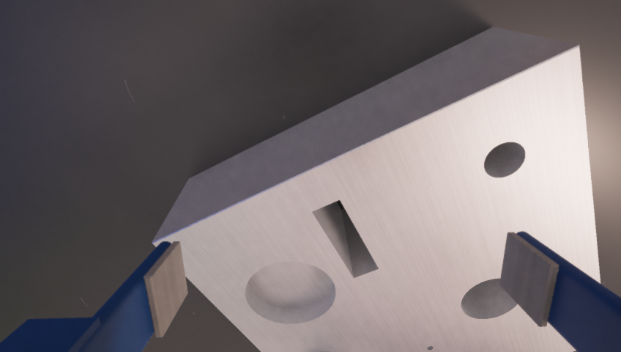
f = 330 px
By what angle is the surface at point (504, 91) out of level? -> 0 degrees
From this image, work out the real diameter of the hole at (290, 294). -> 5.3 centimetres
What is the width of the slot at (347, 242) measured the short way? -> 1.5 centimetres
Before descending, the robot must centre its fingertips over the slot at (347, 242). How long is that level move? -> 3.6 centimetres
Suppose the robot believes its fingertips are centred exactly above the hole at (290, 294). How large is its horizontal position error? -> 7.7 centimetres
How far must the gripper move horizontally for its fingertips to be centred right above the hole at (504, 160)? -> 8.0 centimetres
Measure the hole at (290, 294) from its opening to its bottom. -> 1.1 centimetres
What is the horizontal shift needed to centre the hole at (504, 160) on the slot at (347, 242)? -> 8.4 centimetres
